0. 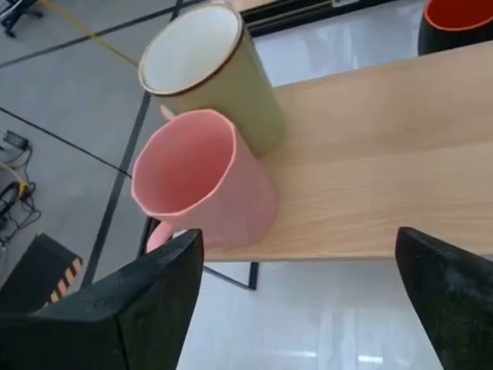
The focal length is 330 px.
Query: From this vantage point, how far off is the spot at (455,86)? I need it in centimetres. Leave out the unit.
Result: 28
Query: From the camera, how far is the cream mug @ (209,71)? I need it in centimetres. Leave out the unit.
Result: 24
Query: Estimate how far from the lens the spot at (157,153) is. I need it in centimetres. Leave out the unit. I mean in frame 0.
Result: 27
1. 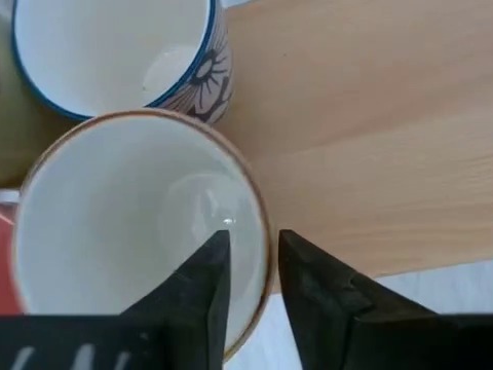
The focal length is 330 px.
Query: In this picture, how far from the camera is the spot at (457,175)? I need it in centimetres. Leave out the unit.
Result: 20
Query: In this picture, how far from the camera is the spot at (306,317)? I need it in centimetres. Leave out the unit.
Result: 9
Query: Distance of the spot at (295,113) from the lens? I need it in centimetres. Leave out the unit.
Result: 21
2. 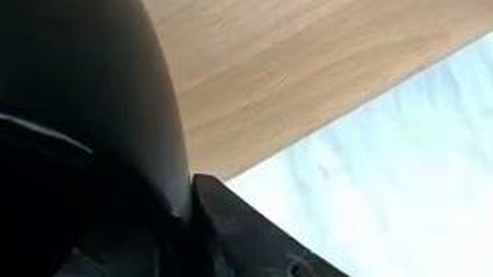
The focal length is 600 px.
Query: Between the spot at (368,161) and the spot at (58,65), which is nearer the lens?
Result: spot at (58,65)
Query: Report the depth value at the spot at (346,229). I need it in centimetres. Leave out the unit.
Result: 37
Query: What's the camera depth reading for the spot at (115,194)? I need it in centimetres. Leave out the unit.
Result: 8
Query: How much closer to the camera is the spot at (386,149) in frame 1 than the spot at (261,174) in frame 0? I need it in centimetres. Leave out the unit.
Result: 7
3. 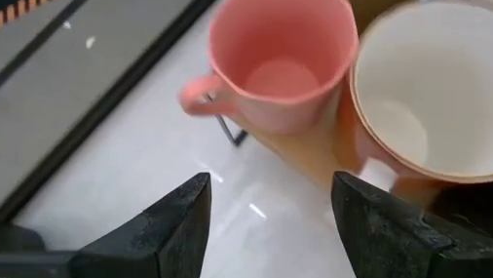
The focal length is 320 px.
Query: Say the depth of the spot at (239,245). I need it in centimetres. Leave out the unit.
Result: 40
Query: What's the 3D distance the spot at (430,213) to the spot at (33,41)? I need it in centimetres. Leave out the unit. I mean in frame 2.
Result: 32
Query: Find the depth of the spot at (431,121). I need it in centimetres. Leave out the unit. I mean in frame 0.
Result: 27
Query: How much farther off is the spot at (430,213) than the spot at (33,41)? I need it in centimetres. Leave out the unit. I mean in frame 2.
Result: 29
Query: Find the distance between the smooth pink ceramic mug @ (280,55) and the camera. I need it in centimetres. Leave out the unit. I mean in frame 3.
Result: 26
